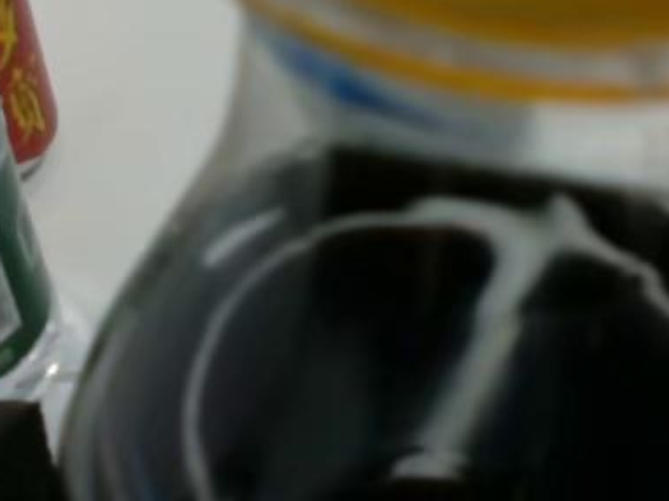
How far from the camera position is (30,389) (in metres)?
0.24

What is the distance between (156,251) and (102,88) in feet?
0.24

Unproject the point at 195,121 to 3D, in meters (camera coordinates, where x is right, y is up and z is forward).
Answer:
(-0.043, 0.040, 0.328)

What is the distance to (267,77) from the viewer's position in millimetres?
347

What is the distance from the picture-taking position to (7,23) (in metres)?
0.24

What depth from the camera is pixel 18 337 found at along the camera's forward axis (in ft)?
0.74

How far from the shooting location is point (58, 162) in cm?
31.2

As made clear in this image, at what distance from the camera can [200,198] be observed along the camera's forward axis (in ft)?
1.00

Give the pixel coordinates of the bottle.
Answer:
[471,351]

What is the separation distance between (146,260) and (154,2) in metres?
0.12

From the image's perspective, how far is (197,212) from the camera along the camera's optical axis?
0.30m

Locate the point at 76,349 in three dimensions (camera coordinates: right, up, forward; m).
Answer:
(-0.060, -0.023, 0.254)

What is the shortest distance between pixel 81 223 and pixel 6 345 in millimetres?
78

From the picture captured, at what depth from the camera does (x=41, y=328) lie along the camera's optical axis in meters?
0.23
